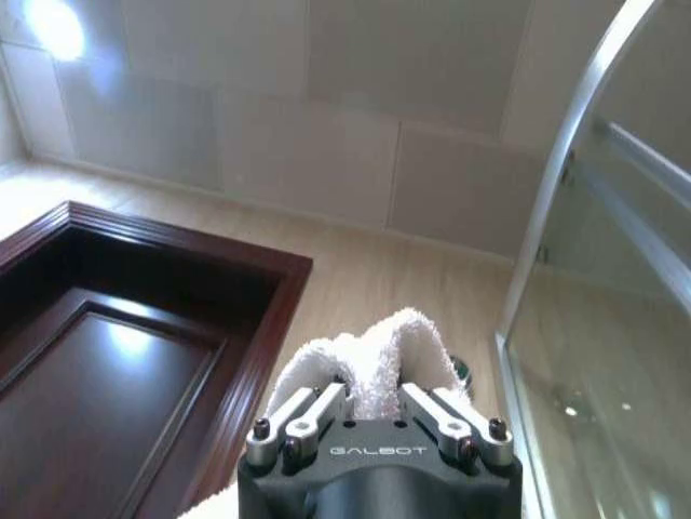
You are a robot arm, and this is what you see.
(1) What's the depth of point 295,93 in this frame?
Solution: 106.2 cm
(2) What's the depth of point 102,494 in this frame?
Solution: 66.3 cm
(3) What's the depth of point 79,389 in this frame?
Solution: 81.4 cm
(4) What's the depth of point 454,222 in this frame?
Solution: 111.1 cm
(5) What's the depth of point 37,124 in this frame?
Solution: 129.6 cm
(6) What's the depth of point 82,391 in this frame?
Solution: 81.2 cm
